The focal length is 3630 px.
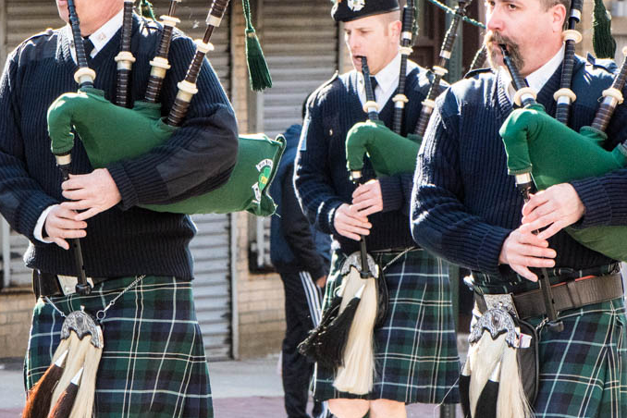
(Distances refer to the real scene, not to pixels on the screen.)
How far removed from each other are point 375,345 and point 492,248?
4.06 metres

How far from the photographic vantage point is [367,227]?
13689 millimetres

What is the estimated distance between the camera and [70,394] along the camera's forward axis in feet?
32.4

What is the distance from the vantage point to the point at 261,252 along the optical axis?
27251 millimetres

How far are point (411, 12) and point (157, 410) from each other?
4.92m

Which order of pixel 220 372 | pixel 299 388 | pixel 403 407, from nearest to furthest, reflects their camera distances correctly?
pixel 403 407
pixel 299 388
pixel 220 372

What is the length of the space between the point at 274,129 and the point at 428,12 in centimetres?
287

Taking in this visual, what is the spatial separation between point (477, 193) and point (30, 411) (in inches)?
54.9

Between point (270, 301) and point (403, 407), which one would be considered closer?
point (403, 407)

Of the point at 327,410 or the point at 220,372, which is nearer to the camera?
the point at 327,410

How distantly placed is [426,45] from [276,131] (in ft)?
8.45

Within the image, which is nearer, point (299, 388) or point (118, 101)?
point (118, 101)

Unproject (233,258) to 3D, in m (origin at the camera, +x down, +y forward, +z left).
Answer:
(0.37, 26.90, 0.59)

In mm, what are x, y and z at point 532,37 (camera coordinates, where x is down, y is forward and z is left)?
(-476, 10100, -607)

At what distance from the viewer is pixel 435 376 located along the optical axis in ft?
45.7

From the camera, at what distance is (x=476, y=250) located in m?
9.82

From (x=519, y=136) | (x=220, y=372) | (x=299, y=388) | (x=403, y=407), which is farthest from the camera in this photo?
(x=220, y=372)

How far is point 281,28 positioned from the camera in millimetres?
27337

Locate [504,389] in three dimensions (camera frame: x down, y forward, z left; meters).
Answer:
(0.49, 9.85, -0.52)

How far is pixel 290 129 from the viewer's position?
722 inches

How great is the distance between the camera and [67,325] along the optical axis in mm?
10122

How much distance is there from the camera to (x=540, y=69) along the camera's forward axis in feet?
33.4

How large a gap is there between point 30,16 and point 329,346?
11406 mm
